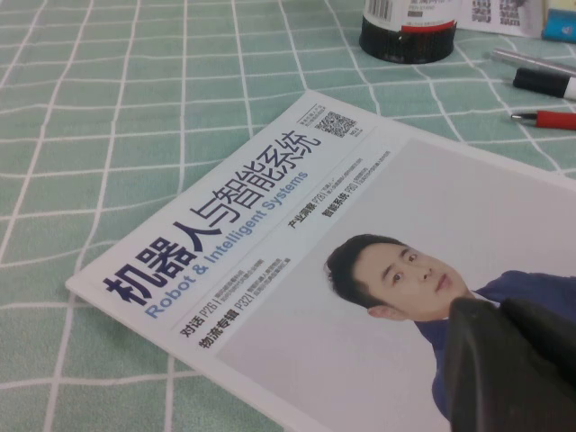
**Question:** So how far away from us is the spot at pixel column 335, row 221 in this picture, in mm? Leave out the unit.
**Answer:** 296

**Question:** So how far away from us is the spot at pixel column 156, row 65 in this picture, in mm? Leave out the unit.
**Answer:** 449

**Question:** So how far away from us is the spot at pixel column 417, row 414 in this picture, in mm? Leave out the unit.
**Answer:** 210

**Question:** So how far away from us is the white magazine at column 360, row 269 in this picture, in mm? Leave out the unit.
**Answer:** 269

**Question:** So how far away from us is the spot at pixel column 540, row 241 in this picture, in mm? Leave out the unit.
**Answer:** 283

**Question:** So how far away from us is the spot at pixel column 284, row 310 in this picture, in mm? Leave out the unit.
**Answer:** 250

